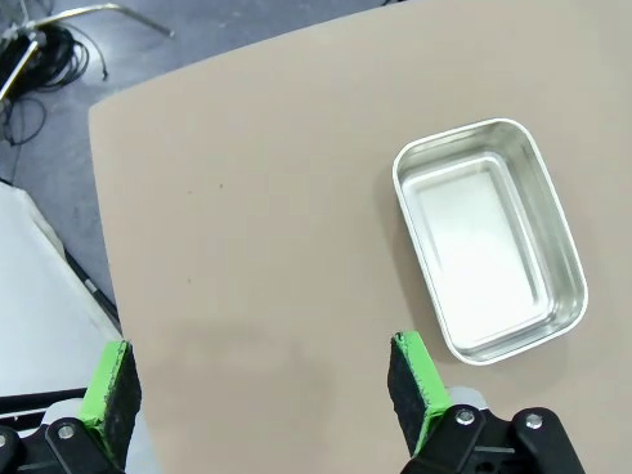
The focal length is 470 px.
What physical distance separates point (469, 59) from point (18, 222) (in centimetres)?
150.7

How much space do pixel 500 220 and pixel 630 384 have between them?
8.34 inches

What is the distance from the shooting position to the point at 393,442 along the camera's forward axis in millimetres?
378

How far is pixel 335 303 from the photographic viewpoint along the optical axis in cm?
40.7

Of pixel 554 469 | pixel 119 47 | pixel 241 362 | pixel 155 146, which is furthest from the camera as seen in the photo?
pixel 119 47

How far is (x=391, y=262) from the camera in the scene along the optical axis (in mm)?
411

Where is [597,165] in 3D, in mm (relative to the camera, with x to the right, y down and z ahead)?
(287, -70, 411)

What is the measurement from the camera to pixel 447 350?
391 millimetres

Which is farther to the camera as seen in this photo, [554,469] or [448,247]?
[448,247]

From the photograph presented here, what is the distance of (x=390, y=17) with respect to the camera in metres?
0.464

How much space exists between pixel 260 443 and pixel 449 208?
27.1cm

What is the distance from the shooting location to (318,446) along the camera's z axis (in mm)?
382

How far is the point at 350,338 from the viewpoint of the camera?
1.311ft

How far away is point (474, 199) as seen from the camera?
1.360 feet

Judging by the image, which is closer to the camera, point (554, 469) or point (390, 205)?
point (554, 469)

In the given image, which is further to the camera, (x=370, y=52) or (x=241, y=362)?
(x=370, y=52)

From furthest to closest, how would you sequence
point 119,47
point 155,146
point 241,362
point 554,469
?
1. point 119,47
2. point 155,146
3. point 241,362
4. point 554,469

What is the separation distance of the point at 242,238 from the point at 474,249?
0.693 feet

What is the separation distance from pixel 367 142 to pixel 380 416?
0.820 feet

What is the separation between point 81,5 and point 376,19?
6.026 feet

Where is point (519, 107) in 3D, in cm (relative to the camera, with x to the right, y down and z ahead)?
(20.7, -12.8, 43.1)

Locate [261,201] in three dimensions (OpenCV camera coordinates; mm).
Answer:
(-50, -33, 430)

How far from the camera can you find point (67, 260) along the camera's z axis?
4.713ft
